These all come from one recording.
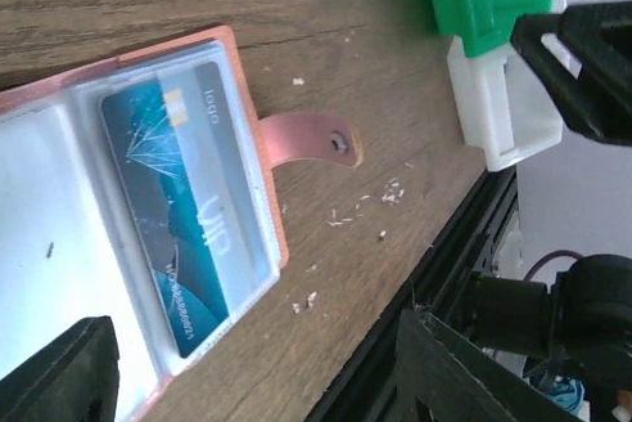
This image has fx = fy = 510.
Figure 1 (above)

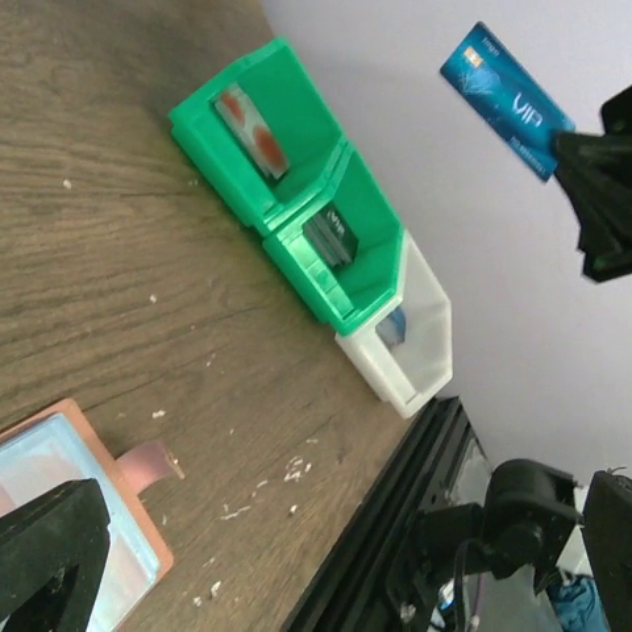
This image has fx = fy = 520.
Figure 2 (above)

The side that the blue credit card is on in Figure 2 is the right.
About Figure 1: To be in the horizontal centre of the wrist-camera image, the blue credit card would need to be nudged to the right.
